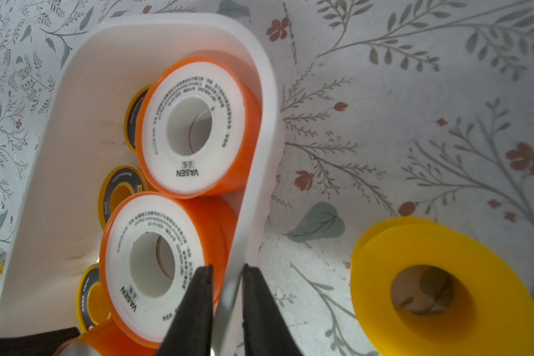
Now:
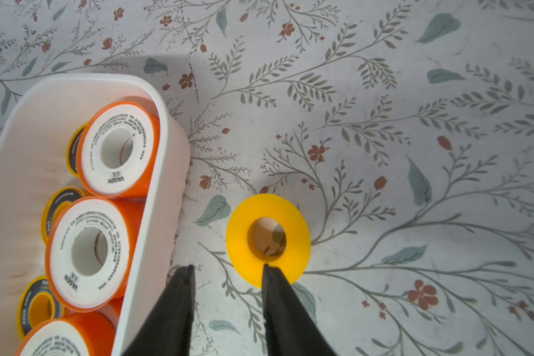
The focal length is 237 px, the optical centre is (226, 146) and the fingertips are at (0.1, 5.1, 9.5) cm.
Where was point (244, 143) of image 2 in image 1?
[373, 128]
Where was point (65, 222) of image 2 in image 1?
[123, 218]
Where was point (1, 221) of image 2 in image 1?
[56, 199]
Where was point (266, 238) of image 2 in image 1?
[409, 285]
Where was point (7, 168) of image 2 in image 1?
[59, 138]
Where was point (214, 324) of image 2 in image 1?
out of view
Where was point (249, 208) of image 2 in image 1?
[400, 243]
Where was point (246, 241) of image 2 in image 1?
[390, 296]
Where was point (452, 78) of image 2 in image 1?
out of view
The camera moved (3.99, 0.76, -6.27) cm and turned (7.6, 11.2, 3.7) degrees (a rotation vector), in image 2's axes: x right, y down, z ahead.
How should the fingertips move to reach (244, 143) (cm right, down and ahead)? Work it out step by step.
In image 1: (373, 128)
Lens distortion: small
Without the rotation = (373, 128) rotated by (-7.6, -11.2, -3.7) degrees = (314, 153)
Disparity in x = 314 − 244 = 70 px
Pixels from centre = 314 − 226 = 88 px
Depth = (focal length × move right − pixels from centre × move ahead) ÷ disparity = (237 × 3.99 − 88 × (-6.27)) ÷ 70 = (945.63 − (-551.76)) ÷ 70 = 1497.39 ÷ 70 = 21.4 cm
Right of the camera = (x − centre x) × depth ÷ focal length = (244 − 226) × 21.4 ÷ 237 = 1.6 cm
Down from the camera = (y − centre y) × depth ÷ focal length = (143 − 146) × 21.4 ÷ 237 = -0.3 cm
From the fingertips = (right, down, depth) − fingertips = (1.6, -0.3, 21.4) − (0.1, 5.1, 9.5) = (1.5, -5.4, 11.9) cm
Would closing now pinch that exact spot? no
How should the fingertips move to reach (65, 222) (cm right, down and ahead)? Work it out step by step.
In image 1: (123, 218)
Lens distortion: small
Without the rotation = (123, 218) rotated by (-7.6, -11.2, -3.7) degrees = (61, 275)
Disparity in y = 275 − 222 = 53 px
Pixels from centre = 275 − 146 = 129 px
Depth = (focal length × move down − pixels from centre × move ahead) ÷ disparity = (237 × 0.76 − 129 × (-6.27)) ÷ 53 = (180.12 − (-808.83)) ÷ 53 = 988.95 ÷ 53 = 18.7 cm
Right of the camera ≈ -12.7 cm
Down from the camera ≈ 5.6 cm
From the fingertips = (right, down, depth) − fingertips = (-12.7, 5.6, 18.7) − (0.1, 5.1, 9.5) = (-12.8, 0.5, 9.2) cm
Would closing now pinch that exact spot? no
